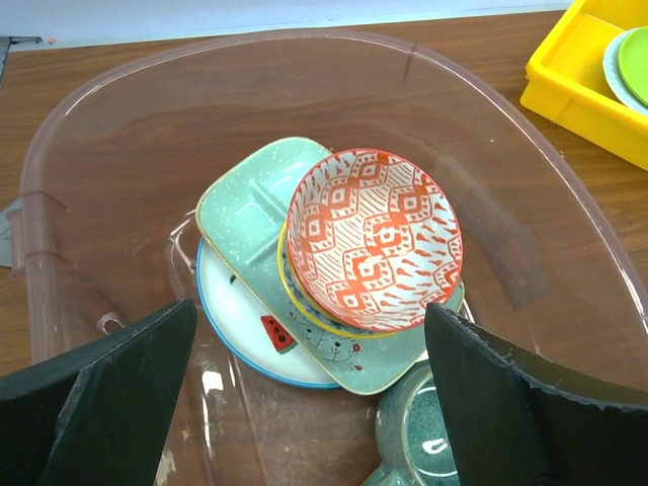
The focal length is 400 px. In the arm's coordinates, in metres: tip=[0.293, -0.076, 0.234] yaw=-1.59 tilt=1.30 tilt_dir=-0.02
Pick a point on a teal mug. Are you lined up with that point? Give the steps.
Teal mug: at (428, 470)
Where the gripper would land if lowered vertically: (315, 375)
Gap right in the picture ≈ 0.083 m
Gap up in the picture ≈ -0.064 m
Picture right, in the arm's axes = (cos(yaw), sin(yaw)) = (cos(-1.59), sin(-1.59)) = (-0.019, -1.000)
Picture up, in the arm's axes = (-sin(yaw), cos(yaw)) = (1.000, -0.019)
Move = gap right × picture right + gap up × picture up = 0.083 × (-0.019, -1.000) + (-0.064) × (1.000, -0.019) = (-0.066, -0.082) m
Target = tip + move = (0.293, -0.076) + (-0.066, -0.082) = (0.227, -0.158) m
Distance to move = √((-0.066)² + (-0.082)²) = 0.105 m
Lined up (within 0.02 m)? 0.105 ≥ 0.02, so no
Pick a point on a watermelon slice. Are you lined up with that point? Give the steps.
Watermelon slice: at (281, 339)
Where the gripper would land if lowered vertically: (315, 375)
Gap right in the picture ≈ -0.027 m
Gap up in the picture ≈ 0.027 m
Picture right, in the arm's axes = (cos(yaw), sin(yaw)) = (cos(-1.59), sin(-1.59)) = (-0.019, -1.000)
Picture up, in the arm's axes = (-sin(yaw), cos(yaw)) = (1.000, -0.019)
Move = gap right × picture right + gap up × picture up = -0.027 × (-0.019, -1.000) + 0.027 × (1.000, -0.019) = (0.028, 0.026) m
Target = tip + move = (0.293, -0.076) + (0.028, 0.026) = (0.321, -0.050) m
Distance to move = √(0.028² + 0.026²) = 0.038 m
Lined up (within 0.02 m)? 0.038 ≥ 0.02, so no
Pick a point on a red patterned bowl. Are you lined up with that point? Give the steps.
Red patterned bowl: at (377, 250)
Where the gripper would land if lowered vertically: (315, 375)
Gap right in the picture ≈ 0.044 m
Gap up in the picture ≈ 0.082 m
Picture right, in the arm's axes = (cos(yaw), sin(yaw)) = (cos(-1.59), sin(-1.59)) = (-0.019, -1.000)
Picture up, in the arm's axes = (-sin(yaw), cos(yaw)) = (1.000, -0.019)
Move = gap right × picture right + gap up × picture up = 0.044 × (-0.019, -1.000) + 0.082 × (1.000, -0.019) = (0.081, -0.046) m
Target = tip + move = (0.293, -0.076) + (0.081, -0.046) = (0.374, -0.122) m
Distance to move = √(0.081² + (-0.046)²) = 0.093 m
Lined up (within 0.02 m)? 0.093 ≥ 0.02, so no
